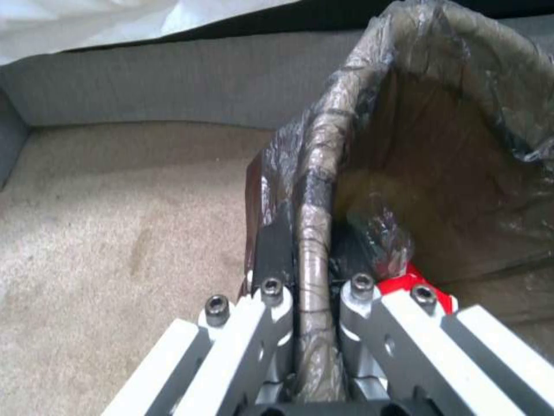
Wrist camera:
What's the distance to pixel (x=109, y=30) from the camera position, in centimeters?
44 centimeters.
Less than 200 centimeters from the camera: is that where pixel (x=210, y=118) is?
Yes.
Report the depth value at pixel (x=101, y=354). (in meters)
0.43 meters.
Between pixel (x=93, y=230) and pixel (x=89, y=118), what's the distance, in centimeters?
26 centimeters.
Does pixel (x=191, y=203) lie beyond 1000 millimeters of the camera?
No.
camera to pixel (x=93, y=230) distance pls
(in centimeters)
54 centimeters.
